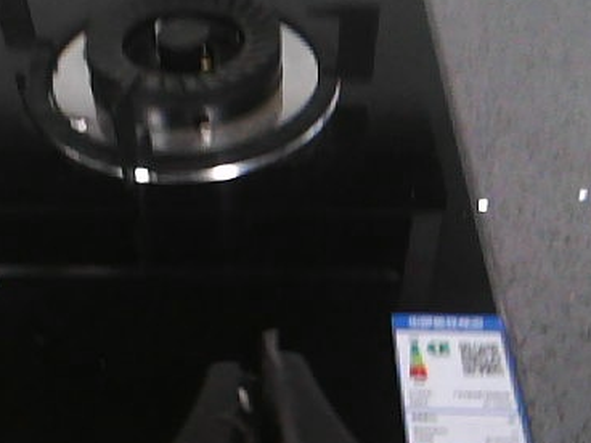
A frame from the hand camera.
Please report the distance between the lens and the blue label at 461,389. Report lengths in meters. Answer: 0.321 m
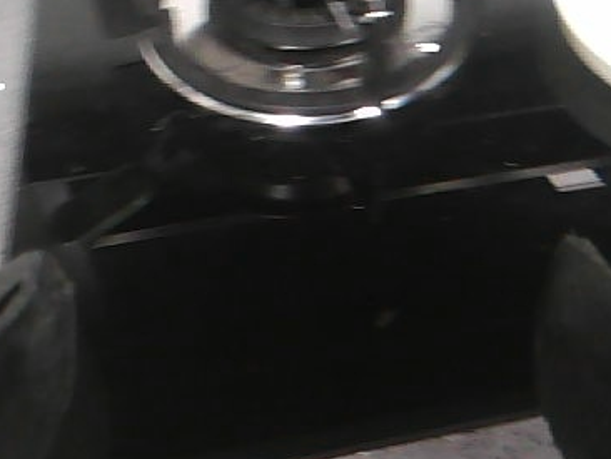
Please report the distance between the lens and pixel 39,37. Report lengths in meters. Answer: 0.432 m
